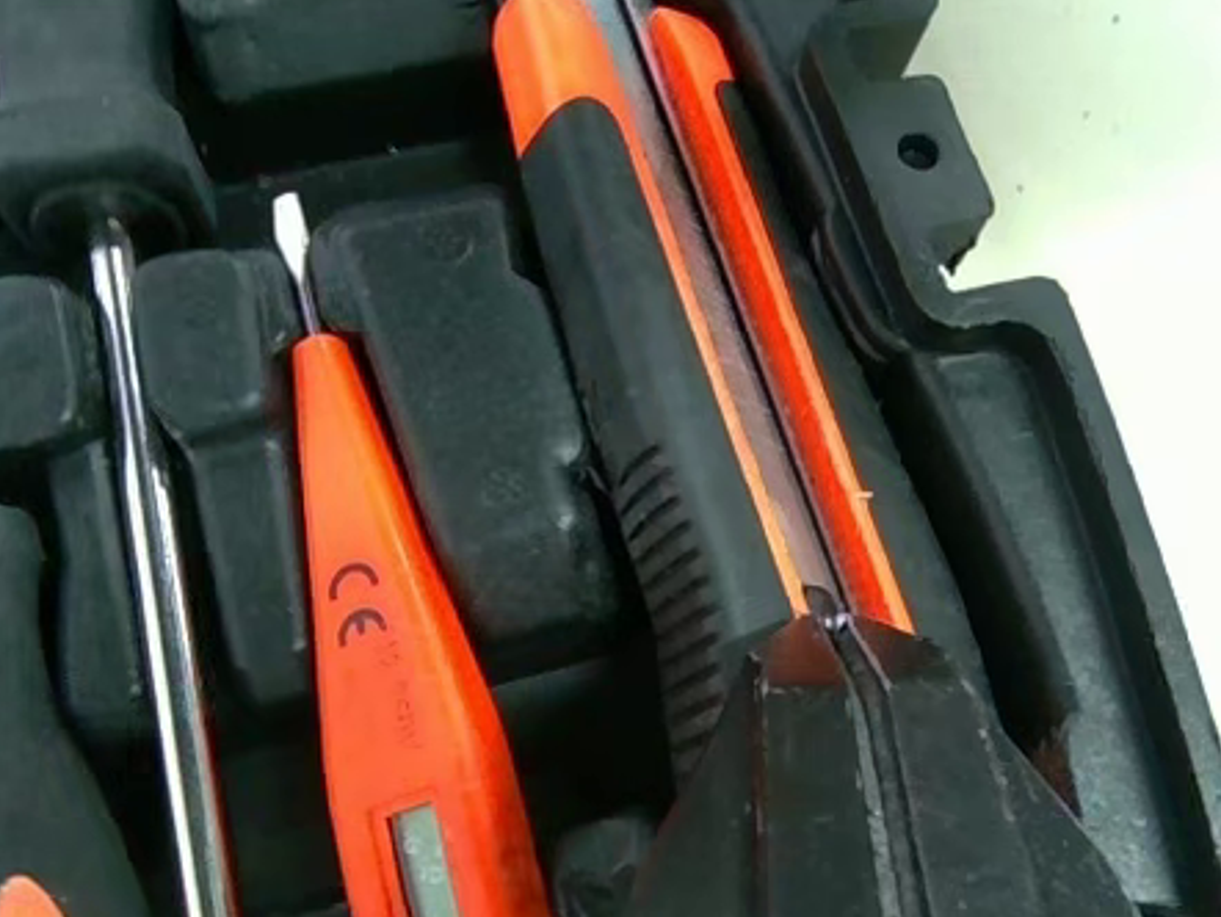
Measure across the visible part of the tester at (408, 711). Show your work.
True span ≈ 1.6 cm
Endpoints: (324, 730), (489, 694)
Span in pixels = √((489 − 324)² + (730 − 694)²) = 169 px
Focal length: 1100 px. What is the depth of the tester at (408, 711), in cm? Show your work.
Depth = focal length × true span / span in pixels = 1100 × 1.6 / 169 = 10.4 cm
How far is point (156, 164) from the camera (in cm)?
11.8
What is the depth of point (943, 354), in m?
0.12
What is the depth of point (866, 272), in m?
0.12
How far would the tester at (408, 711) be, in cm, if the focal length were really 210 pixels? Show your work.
Depth = focal length × true span / span in pixels = 210 × 1.6 / 169 = 2.0 cm
